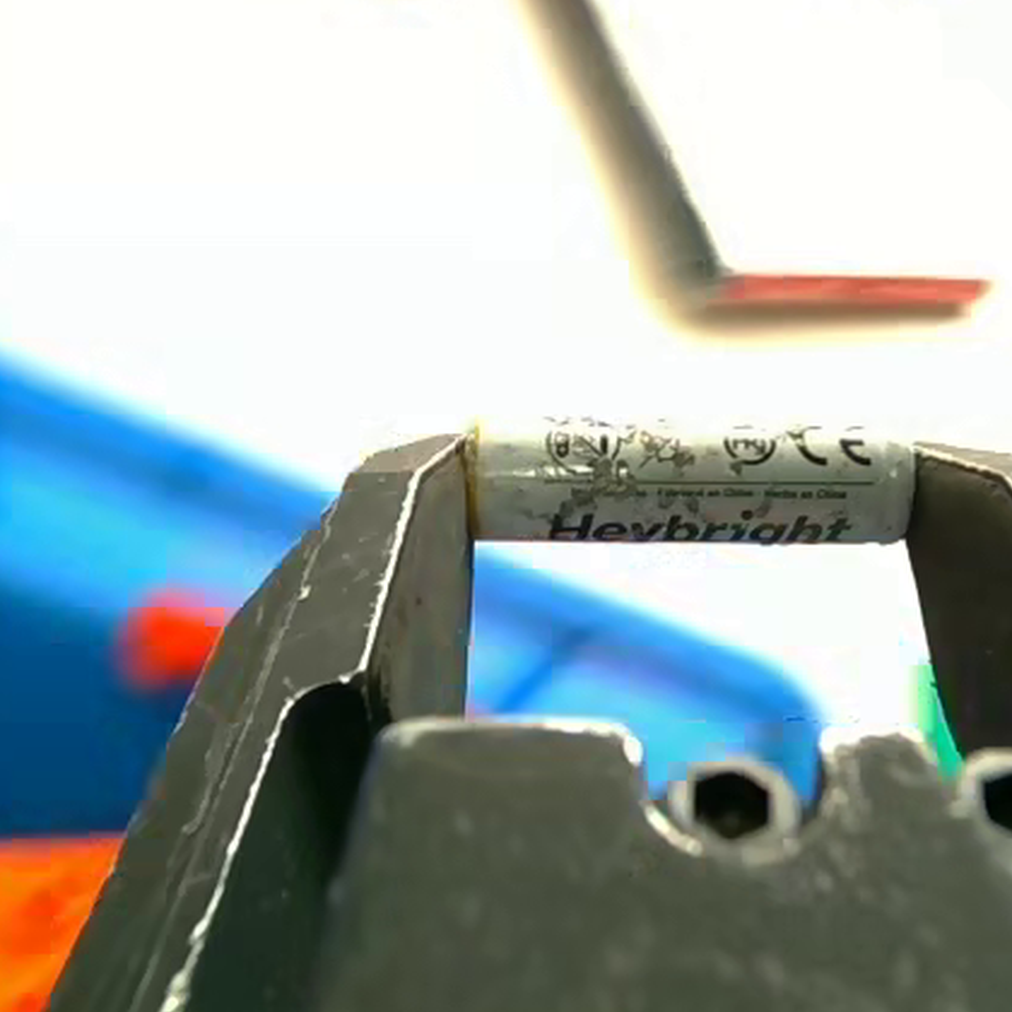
**Question:** The single battery at (695, 485) — how long is it?
[1] 0.048 m
[2] 0.031 m
**Answer:** [1] 0.048 m

**Question:** Please check if the single battery at (695, 485)'s width goes beyond 0.03 m.
[1] No
[2] Yes
**Answer:** [1] No

**Question:** In this picture, how far from the camera is the single battery at (695, 485)?
[1] 0.105 m
[2] 0.047 m
[3] 0.070 m
**Answer:** [1] 0.105 m

